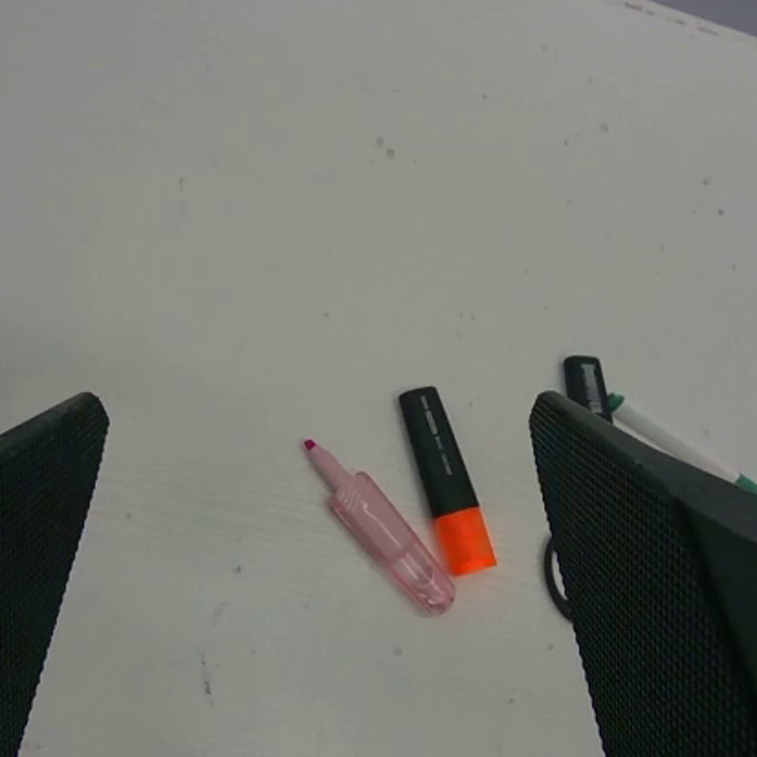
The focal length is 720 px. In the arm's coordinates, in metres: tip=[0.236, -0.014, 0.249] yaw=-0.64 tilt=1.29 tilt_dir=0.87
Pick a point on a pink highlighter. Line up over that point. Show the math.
Pink highlighter: at (360, 501)
Spot straight below the gripper: (229, 573)
Offset right in the picture ≈ 0.065 m
Offset up in the picture ≈ 0.036 m
Picture right, in the arm's axes = (cos(yaw), sin(yaw)) = (cos(-0.64), sin(-0.64)) = (0.802, -0.597)
Picture up, in the arm's axes = (-sin(yaw), cos(yaw)) = (0.597, 0.802)
Move = offset right · picture right + offset up · picture up = 0.065 · (0.802, -0.597) + 0.036 · (0.597, 0.802) = (0.074, -0.010) m
New position = tip + move = (0.236, -0.014) + (0.074, -0.010) = (0.310, -0.024) m
Length of the move = √(0.074² + (-0.010)²) = 0.075 m
Lined up before the move (within 0.02 m)? 0.075 ≥ 0.02, so no
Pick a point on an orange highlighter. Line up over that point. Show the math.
Orange highlighter: at (460, 532)
Spot straight below the gripper: (229, 573)
Offset right in the picture ≈ 0.120 m
Offset up in the picture ≈ 0.021 m
Picture right, in the arm's axes = (cos(yaw), sin(yaw)) = (cos(-0.64), sin(-0.64)) = (0.802, -0.597)
Picture up, in the arm's axes = (-sin(yaw), cos(yaw)) = (0.597, 0.802)
Move = offset right · picture right + offset up · picture up = 0.120 · (0.802, -0.597) + 0.021 · (0.597, 0.802) = (0.109, -0.055) m
New position = tip + move = (0.236, -0.014) + (0.109, -0.055) = (0.345, -0.069) m
Length of the move = √(0.109² + (-0.055)²) = 0.122 m
Lined up before the move (within 0.02 m)? 0.122 ≥ 0.02, so no
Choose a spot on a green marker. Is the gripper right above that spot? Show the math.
Green marker: at (624, 407)
Spot straight below the gripper: (229, 573)
Offset right in the picture ≈ 0.237 m
Offset up in the picture ≈ 0.100 m
Picture right, in the arm's axes = (cos(yaw), sin(yaw)) = (cos(-0.64), sin(-0.64)) = (0.802, -0.597)
Picture up, in the arm's axes = (-sin(yaw), cos(yaw)) = (0.597, 0.802)
Move = offset right · picture right + offset up · picture up = 0.237 · (0.802, -0.597) + 0.100 · (0.597, 0.802) = (0.250, -0.061) m
New position = tip + move = (0.236, -0.014) + (0.250, -0.061) = (0.486, -0.075) m
Length of the move = √(0.250² + (-0.061)²) = 0.257 m
Lined up (within 0.02 m)? 0.257 ≥ 0.02, so no
